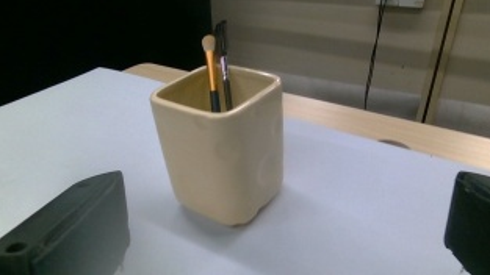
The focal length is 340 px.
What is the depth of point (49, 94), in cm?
55.3
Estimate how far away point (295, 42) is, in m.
1.541
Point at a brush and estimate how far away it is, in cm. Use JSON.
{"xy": [208, 39], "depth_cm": 29.1}
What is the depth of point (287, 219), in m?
0.294
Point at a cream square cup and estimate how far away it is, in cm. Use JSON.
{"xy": [223, 147], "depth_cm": 23.5}
